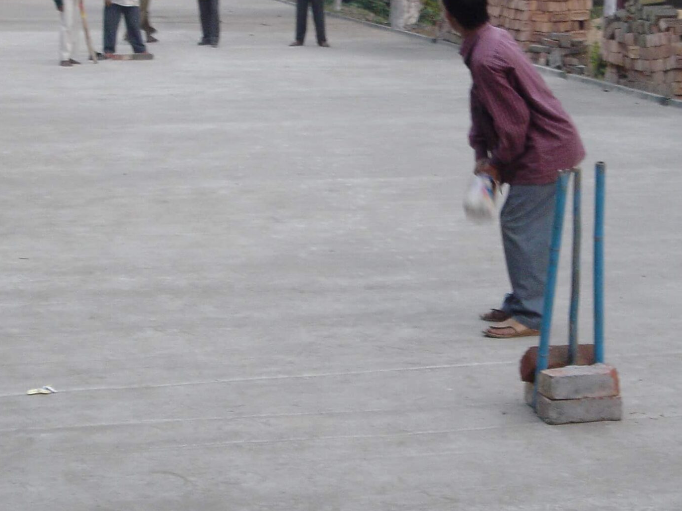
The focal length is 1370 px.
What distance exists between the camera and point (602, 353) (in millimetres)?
4995

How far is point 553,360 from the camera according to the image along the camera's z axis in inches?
190

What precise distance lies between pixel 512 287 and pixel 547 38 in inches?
477

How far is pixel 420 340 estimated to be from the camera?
19.2 feet

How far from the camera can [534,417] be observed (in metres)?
4.86

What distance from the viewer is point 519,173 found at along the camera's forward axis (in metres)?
5.58

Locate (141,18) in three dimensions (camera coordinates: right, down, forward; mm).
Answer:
(-3105, -3696, 21255)

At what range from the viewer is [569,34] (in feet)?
56.6

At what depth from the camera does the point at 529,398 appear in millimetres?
4990

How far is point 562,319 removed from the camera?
6301mm

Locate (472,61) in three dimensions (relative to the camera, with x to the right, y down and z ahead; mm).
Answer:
(536, -795, 5558)

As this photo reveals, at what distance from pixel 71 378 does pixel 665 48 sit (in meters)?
10.2

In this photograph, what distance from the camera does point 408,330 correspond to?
6018 millimetres

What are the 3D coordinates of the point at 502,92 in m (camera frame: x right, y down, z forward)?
(0.65, -0.66, 5.46)
